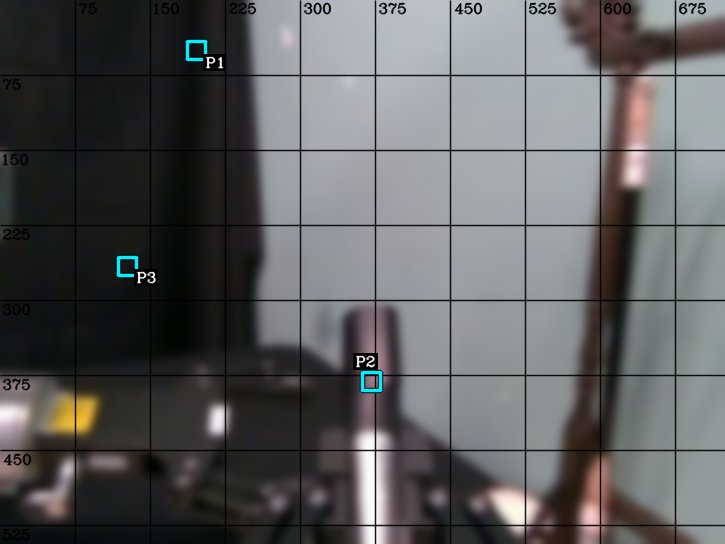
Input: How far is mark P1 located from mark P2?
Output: Just about 872 mm.
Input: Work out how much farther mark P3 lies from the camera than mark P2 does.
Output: Approximately 733 mm.
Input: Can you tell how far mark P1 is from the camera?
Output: 898 mm or so.
